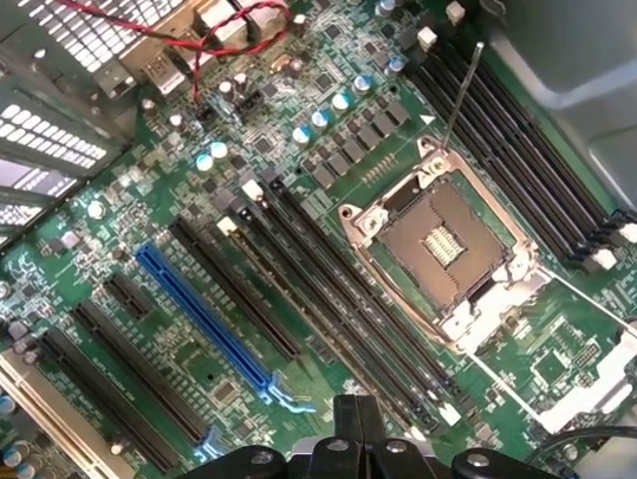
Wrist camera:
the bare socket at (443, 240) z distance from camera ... 0.248 meters
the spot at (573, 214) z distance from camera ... 0.251 meters
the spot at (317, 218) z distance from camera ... 0.241 meters
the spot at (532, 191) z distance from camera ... 0.248 meters
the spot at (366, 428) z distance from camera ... 0.126 meters
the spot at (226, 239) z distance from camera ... 0.235 meters
